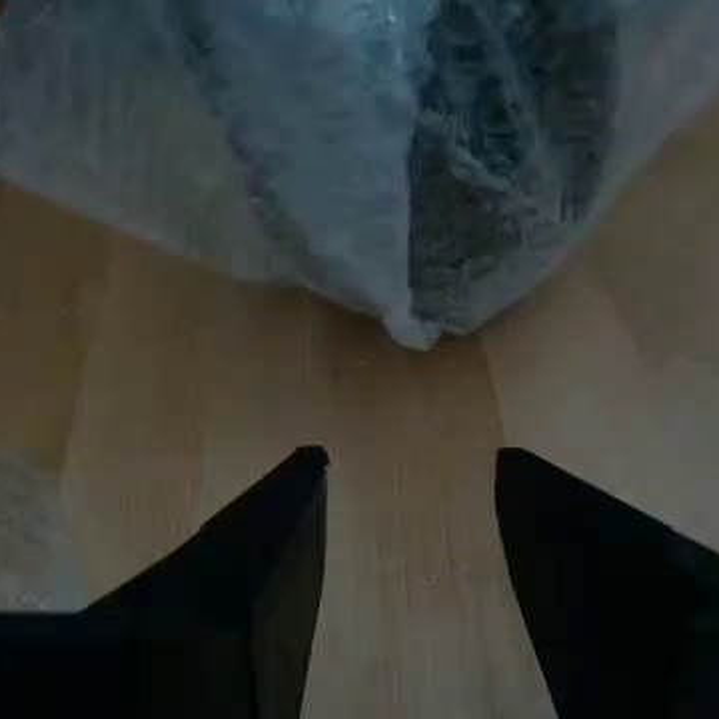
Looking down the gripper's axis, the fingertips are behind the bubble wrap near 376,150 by 37mm.
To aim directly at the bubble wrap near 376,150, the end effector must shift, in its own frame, up.
